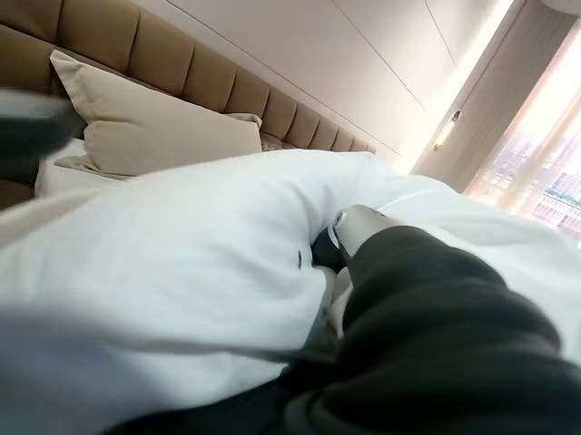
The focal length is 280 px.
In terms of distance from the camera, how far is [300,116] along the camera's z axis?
143.0 centimetres

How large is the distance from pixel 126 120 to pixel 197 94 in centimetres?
37.3

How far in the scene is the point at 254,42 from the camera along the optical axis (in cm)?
126.9

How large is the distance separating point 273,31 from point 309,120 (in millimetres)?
427

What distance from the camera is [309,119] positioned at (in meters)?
1.472

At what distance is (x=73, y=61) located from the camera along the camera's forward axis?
816 millimetres

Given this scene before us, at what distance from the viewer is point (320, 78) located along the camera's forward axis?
157.5 centimetres

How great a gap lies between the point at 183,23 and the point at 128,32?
0.271 meters

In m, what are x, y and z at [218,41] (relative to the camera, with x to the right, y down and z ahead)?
(-0.296, -0.755, 1.173)

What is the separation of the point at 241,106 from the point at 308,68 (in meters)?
0.525

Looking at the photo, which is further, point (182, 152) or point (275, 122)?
point (275, 122)

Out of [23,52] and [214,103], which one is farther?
[214,103]

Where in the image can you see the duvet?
(181, 244)

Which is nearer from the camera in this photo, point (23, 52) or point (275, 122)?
point (23, 52)

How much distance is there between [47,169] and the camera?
644mm

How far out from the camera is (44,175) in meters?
0.641

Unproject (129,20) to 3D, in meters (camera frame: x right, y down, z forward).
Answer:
(-0.498, -0.627, 0.871)

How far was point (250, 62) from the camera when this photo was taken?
1.294 m
